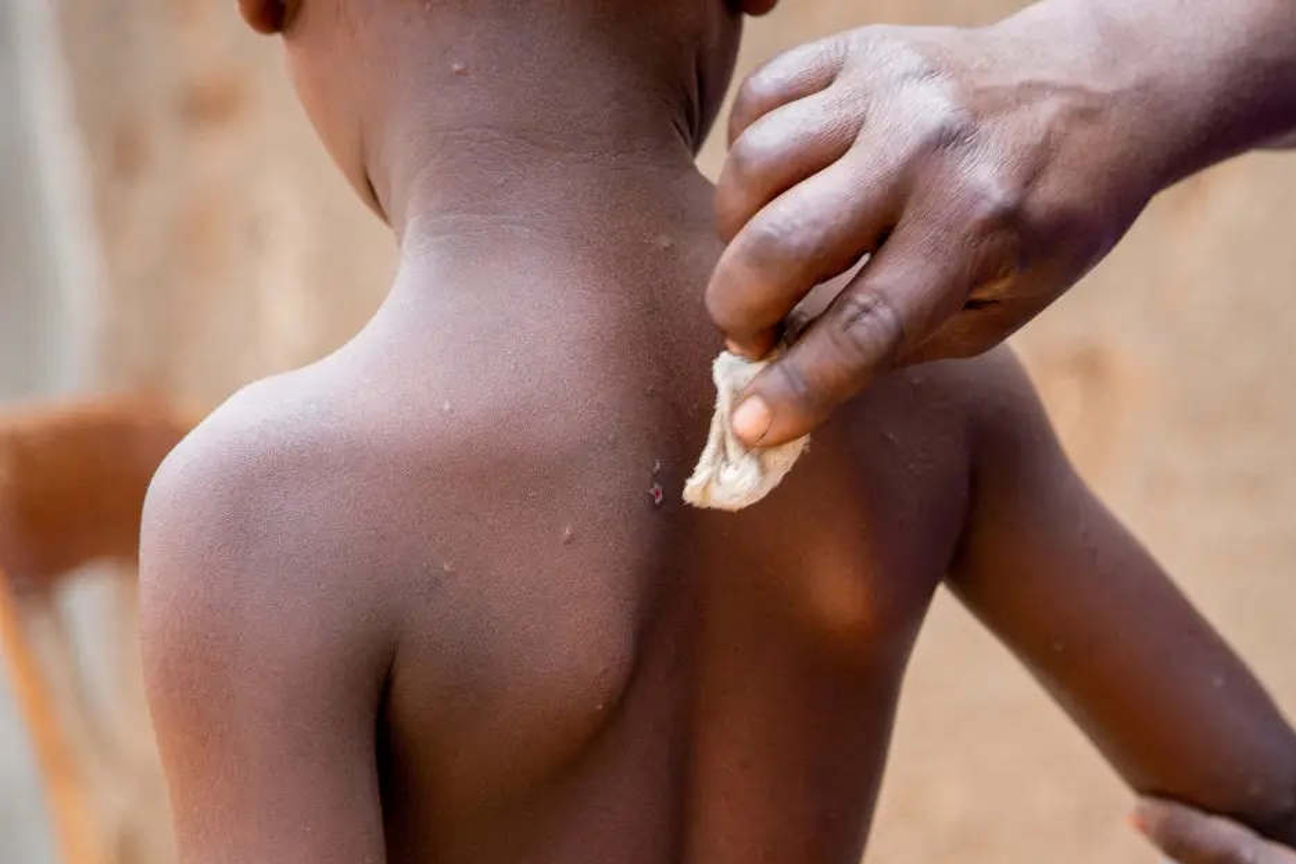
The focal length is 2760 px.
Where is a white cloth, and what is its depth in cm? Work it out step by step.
Position in the image: (733, 455)
Edge pixels: (729, 508), (791, 326)
Size in the image = √((791 - 729)² + (508 - 326)²) = 192 px
Actual size ≈ 5.0 cm
Distance from the camera = focal length · actual size / size in the image = 2760 · 5.0 / 192 = 71.9 cm
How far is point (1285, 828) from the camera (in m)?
0.986
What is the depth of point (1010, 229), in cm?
73.9
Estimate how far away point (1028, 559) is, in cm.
90.6
